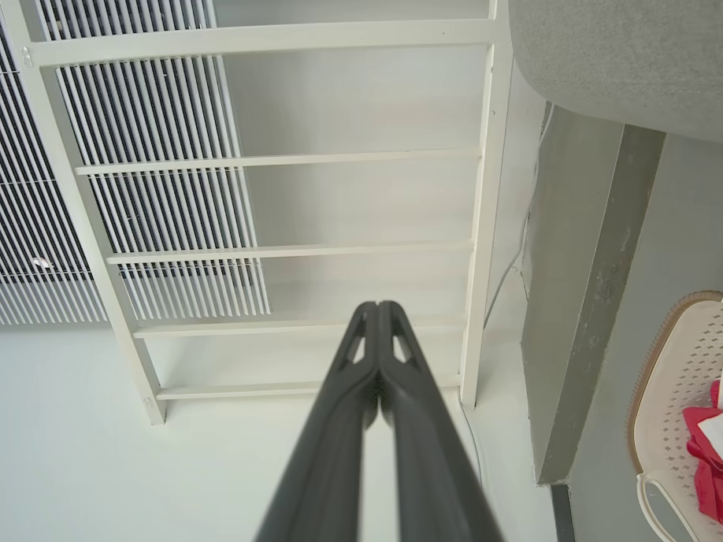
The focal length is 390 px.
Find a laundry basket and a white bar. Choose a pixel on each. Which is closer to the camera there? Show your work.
Laundry basket: pixel (711, 320), depth: about 43.5 cm
White bar: pixel (439, 245), depth: about 85.5 cm
Depths: 43.5 < 85.5
Answer: laundry basket
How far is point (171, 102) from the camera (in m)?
0.766
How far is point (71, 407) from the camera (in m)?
1.106
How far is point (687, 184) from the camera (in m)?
0.574
